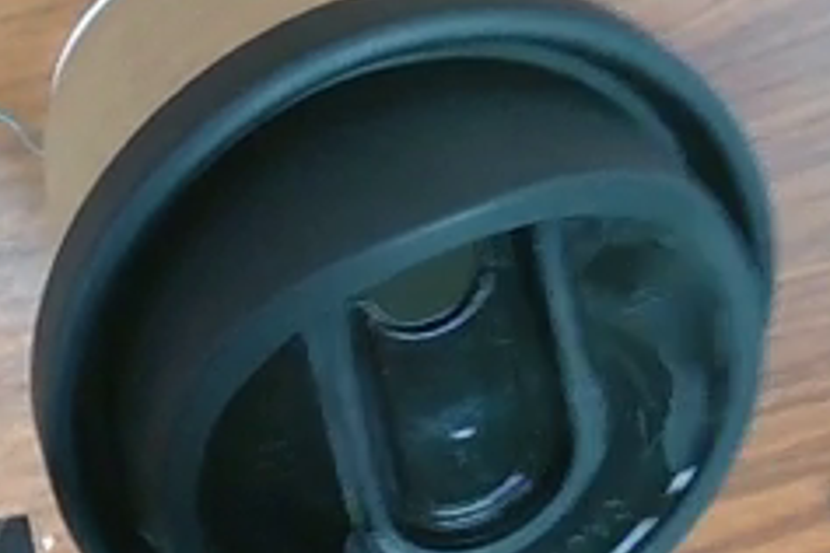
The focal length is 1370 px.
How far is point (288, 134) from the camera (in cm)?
14.0
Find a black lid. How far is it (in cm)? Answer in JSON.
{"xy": [415, 386], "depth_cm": 15.3}
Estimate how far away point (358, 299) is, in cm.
14.1
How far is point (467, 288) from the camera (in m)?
0.152
